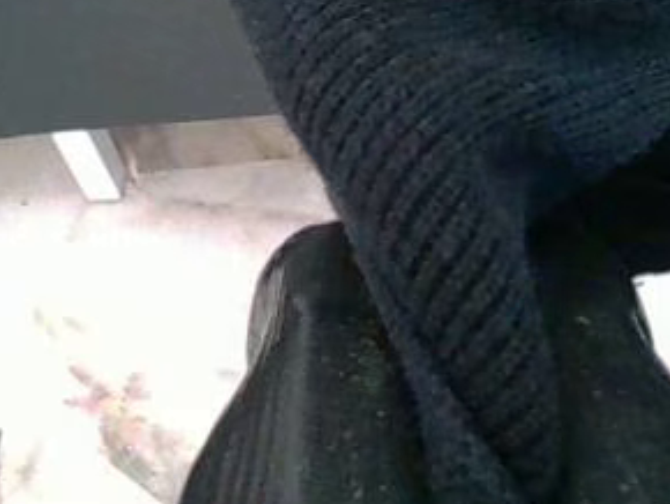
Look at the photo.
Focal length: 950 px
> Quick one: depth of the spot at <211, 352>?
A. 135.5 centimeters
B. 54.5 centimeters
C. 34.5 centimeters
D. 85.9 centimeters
D. 85.9 centimeters
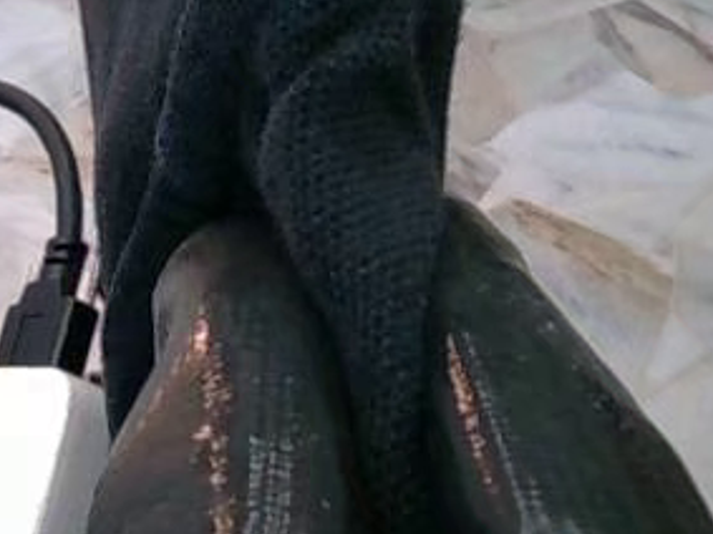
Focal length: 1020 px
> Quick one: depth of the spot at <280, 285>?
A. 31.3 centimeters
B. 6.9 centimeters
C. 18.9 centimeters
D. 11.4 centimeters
B. 6.9 centimeters
